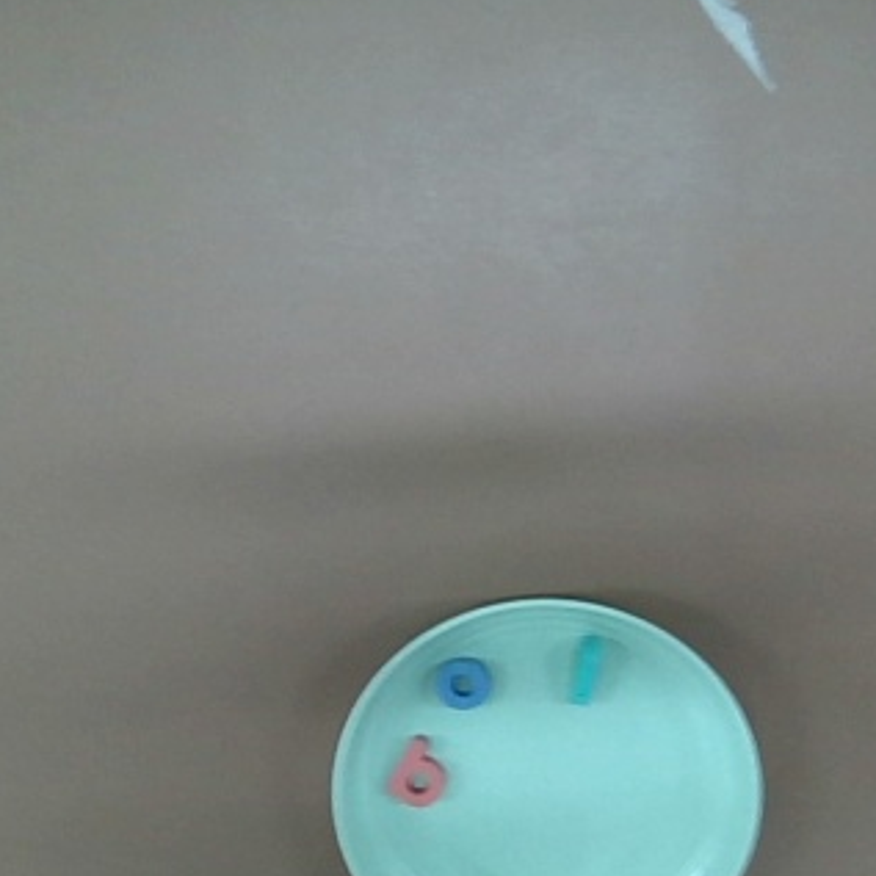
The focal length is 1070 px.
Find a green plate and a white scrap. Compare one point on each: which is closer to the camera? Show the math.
Green plate: pixel (587, 835), depth ≈ 52.3 cm
White scrap: pixel (730, 31), depth ≈ 44.1 cm
Comparison: 44.1 < 52.3
Closer to the camera: white scrap
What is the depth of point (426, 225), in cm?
46.1
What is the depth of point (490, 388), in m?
0.478
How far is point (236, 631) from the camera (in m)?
0.505
